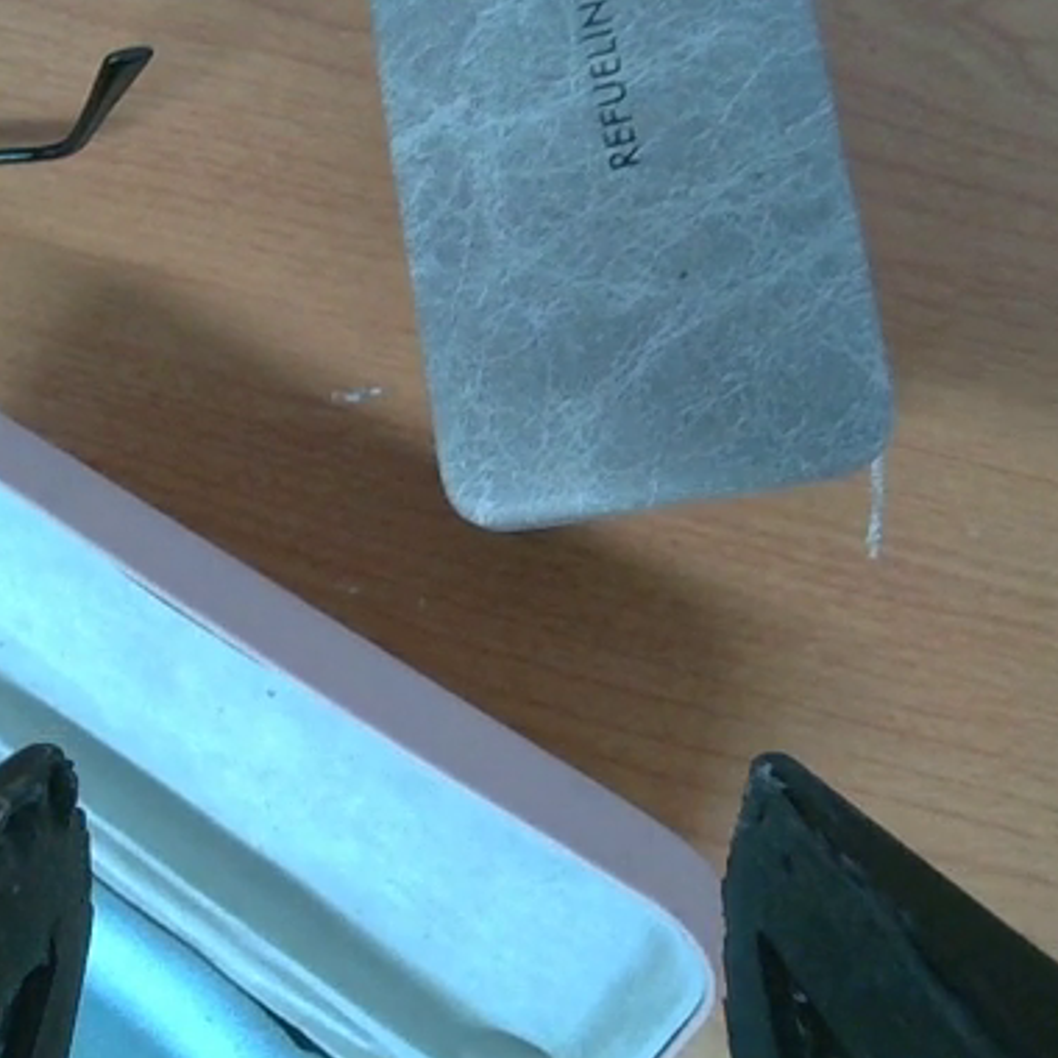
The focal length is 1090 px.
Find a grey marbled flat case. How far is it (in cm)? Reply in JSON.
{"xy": [627, 121], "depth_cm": 16.0}
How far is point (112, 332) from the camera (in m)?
0.220
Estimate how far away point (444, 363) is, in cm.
16.5
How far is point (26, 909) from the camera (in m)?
0.083
